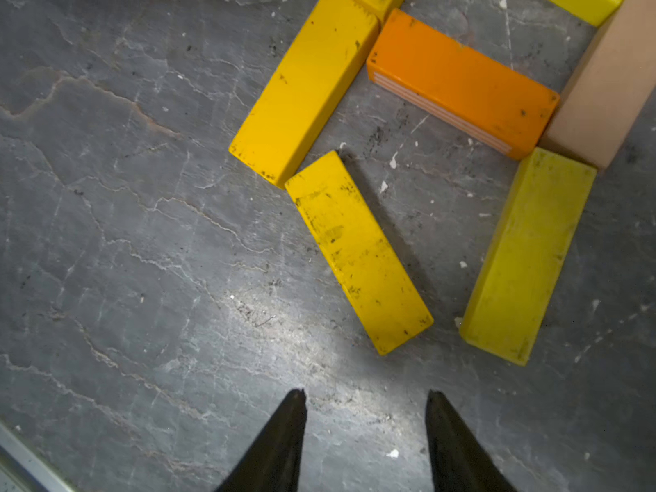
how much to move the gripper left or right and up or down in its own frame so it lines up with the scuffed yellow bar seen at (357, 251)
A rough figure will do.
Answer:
Left 1 cm; up 3 cm
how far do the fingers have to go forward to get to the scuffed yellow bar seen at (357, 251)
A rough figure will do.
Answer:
Around 5 cm
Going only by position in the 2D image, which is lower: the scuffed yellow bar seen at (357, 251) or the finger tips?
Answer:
The finger tips
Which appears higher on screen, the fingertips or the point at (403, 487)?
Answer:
The fingertips
